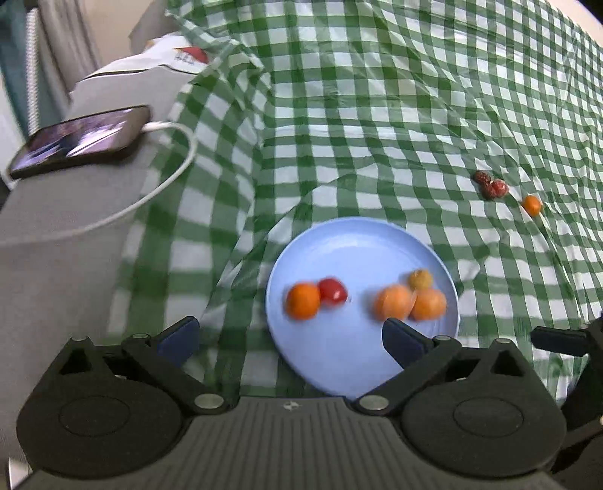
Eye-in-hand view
- What's the depth of the red tomato in this frame?
A) 605 mm B) 399 mm C) 173 mm D) 263 mm
- D
- What's the depth of the small orange fruit in this frame?
A) 200 mm B) 346 mm C) 67 mm D) 116 mm
- B
- What's the depth of the phone in this frame?
A) 179 mm B) 295 mm
- A
- What's the depth of the blue plate in this frame?
A) 657 mm B) 313 mm C) 149 mm
- B
